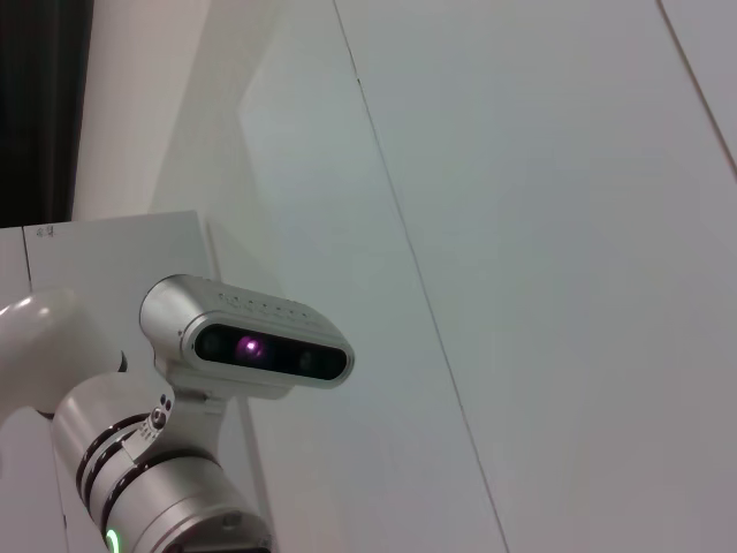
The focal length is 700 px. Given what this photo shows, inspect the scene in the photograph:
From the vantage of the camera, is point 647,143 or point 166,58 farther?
point 166,58

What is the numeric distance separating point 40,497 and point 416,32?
0.989 m

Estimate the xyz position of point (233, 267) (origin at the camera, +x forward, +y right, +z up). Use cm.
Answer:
(126.4, -25.9, 2.3)

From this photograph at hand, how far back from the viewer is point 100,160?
2302 mm

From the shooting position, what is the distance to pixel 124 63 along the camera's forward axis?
6.078 ft

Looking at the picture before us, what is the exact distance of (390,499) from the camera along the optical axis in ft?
2.721

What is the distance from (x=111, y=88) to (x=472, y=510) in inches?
70.49

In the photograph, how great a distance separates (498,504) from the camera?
652 mm

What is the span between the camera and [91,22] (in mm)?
2237

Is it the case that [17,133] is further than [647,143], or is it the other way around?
[17,133]

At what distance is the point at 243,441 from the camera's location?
1.304 m

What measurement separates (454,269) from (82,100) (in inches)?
88.07

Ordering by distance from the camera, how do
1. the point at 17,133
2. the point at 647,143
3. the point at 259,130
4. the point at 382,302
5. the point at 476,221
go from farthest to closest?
the point at 17,133 > the point at 259,130 > the point at 382,302 > the point at 476,221 > the point at 647,143

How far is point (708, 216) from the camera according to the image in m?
0.438

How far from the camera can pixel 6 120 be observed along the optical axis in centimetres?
286.2

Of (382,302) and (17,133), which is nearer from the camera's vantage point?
(382,302)

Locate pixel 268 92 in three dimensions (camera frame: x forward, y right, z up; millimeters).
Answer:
(1019, -156, 274)

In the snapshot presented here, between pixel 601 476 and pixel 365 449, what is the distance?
387 mm

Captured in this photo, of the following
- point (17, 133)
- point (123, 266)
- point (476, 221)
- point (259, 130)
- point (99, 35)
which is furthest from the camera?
point (17, 133)

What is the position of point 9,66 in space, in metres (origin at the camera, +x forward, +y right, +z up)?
(2.694, -1.403, 0.821)

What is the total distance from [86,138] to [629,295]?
2.402 m

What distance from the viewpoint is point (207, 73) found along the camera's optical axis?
49.42 inches

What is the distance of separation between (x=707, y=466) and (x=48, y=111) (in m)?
2.579
